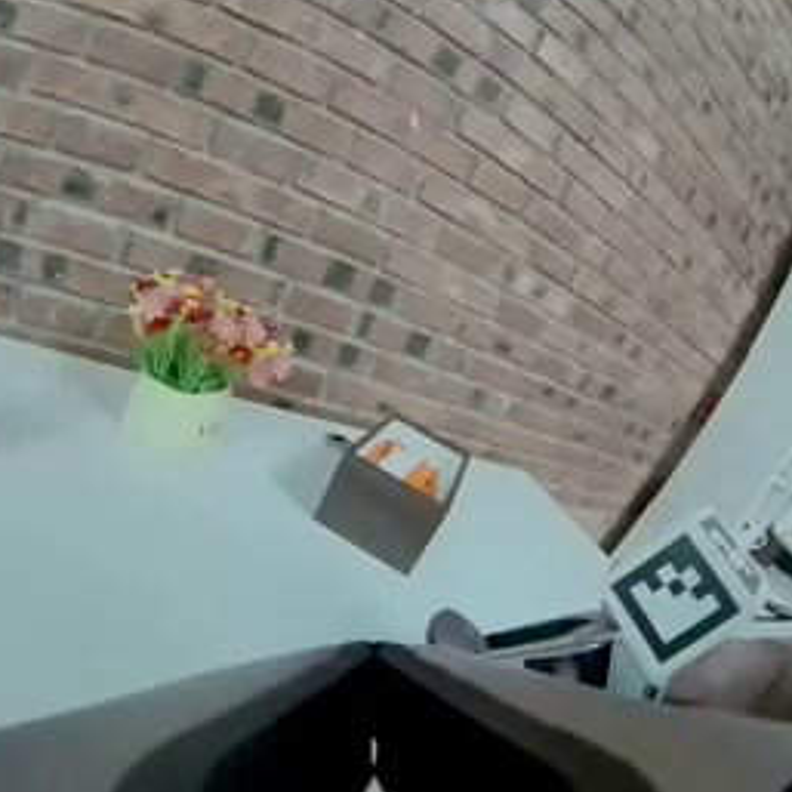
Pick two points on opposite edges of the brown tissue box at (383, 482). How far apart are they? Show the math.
True span: about 12.3 cm
Edge pixels: (342, 458), (443, 518)
Apparent span = sqrt((443 - 342)^2 + (518 - 458)^2) = 117 px
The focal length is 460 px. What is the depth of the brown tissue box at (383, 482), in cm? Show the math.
Depth = focal length * true span / apparent span = 460 * 12.3 / 117 = 48.4 cm
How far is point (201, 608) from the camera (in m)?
0.346
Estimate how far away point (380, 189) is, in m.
0.654
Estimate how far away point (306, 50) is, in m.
0.522
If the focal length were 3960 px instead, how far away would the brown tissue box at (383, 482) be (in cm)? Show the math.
Depth = focal length * true span / apparent span = 3960 * 12.3 / 117 = 416.3 cm
